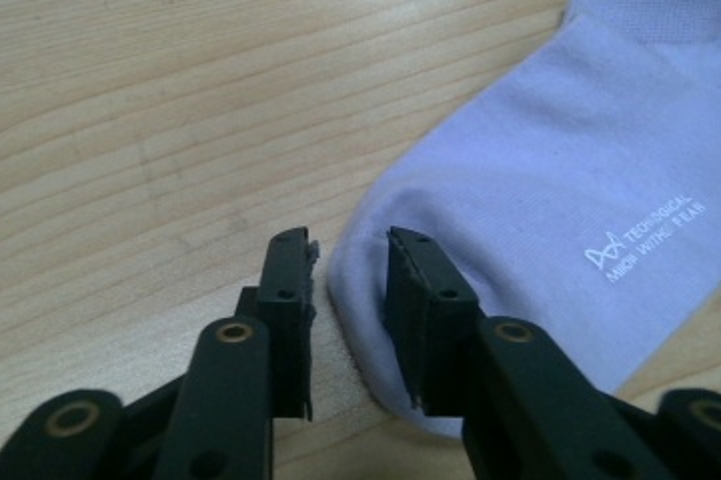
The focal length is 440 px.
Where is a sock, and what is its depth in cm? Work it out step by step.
Position in the image: (561, 185)
Edges: (466, 106), (671, 331)
Span in pixels = √((671 - 466)² + (331 - 106)²) = 304 px
True span ≈ 8.0 cm
Depth = focal length × true span / span in pixels = 440 × 8.0 / 304 = 11.6 cm
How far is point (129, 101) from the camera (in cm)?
13.9
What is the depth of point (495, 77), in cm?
14.4
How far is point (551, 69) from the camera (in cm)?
12.8
